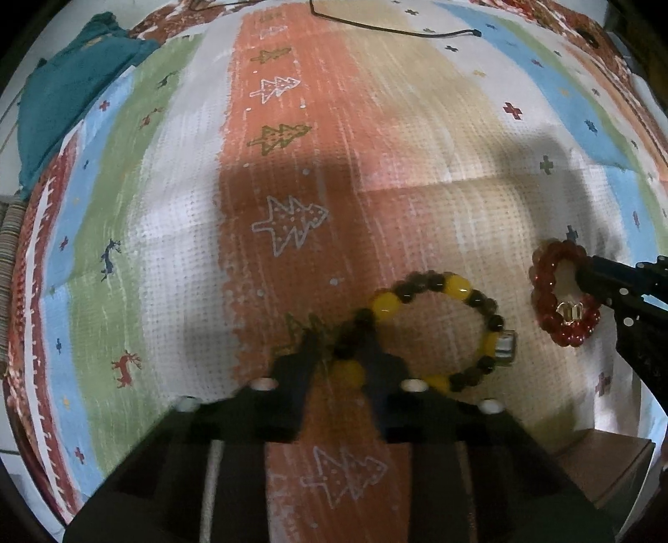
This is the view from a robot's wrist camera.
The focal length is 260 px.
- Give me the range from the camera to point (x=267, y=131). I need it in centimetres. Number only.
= 15.0
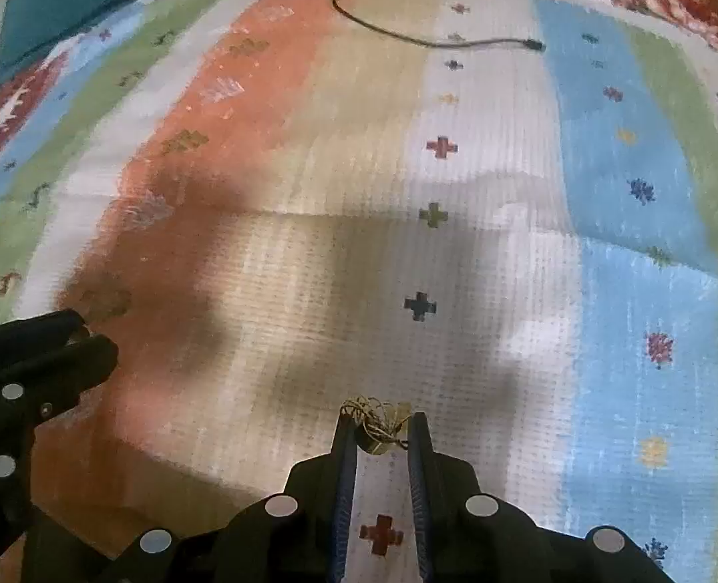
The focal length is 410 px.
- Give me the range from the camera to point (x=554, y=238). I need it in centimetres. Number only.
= 21.4
